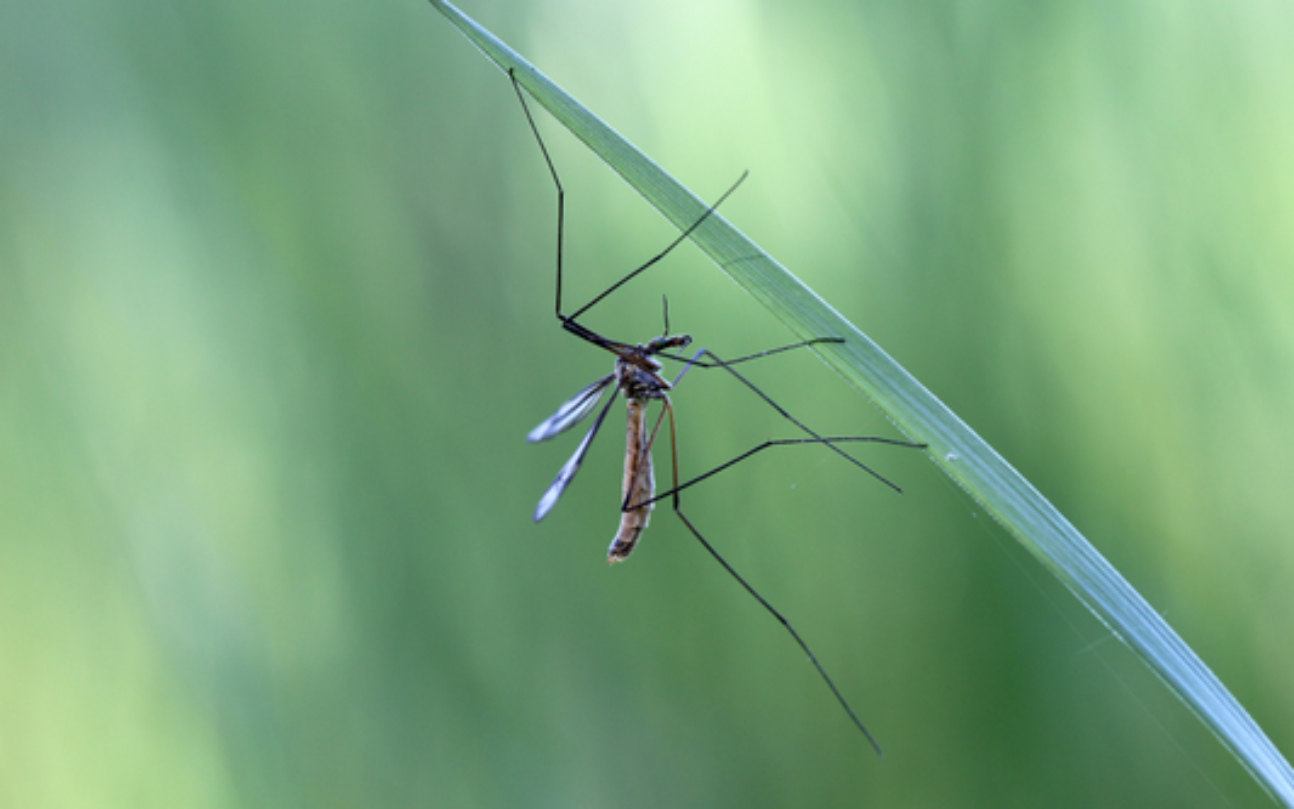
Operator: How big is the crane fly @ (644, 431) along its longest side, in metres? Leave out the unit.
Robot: 0.060
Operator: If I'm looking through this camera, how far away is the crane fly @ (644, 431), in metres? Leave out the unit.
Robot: 0.067
